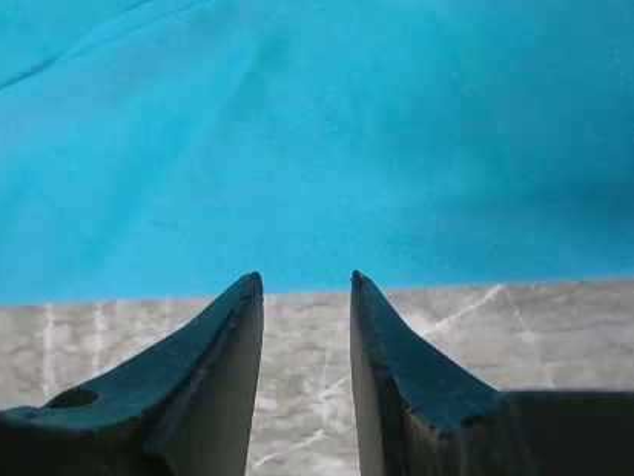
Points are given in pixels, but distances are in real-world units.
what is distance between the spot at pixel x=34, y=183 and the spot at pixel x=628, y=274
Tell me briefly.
227 millimeters or so.
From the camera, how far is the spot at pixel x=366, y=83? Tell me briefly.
Roughly 191 millimeters from the viewpoint.
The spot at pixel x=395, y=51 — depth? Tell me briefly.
Looks like 184 millimeters.
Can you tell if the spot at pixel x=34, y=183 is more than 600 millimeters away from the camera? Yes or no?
no
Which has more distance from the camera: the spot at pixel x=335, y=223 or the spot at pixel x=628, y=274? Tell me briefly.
The spot at pixel x=335, y=223, I'd say.
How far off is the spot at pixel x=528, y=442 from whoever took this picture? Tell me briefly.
About 32 millimeters from the camera.
